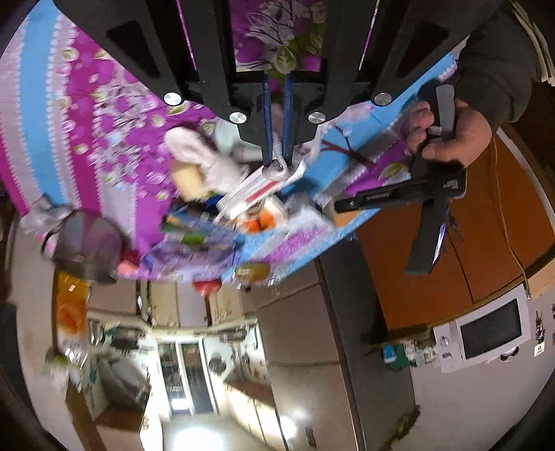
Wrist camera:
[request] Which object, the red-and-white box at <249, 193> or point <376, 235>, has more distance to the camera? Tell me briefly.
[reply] Point <376, 235>, I'd say.
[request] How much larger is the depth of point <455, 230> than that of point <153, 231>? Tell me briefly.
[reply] Something like 9.2 inches.
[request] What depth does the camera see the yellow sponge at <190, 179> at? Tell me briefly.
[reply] The camera is 8.6 inches from the yellow sponge at <190, 179>.
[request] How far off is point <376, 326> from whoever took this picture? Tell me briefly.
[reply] Around 32.8 inches.
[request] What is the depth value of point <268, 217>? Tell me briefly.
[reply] Approximately 11.6 inches.
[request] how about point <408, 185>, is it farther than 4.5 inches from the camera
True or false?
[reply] true
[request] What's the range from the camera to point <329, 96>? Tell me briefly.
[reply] Point <329, 96> sits about 2.6 inches away.
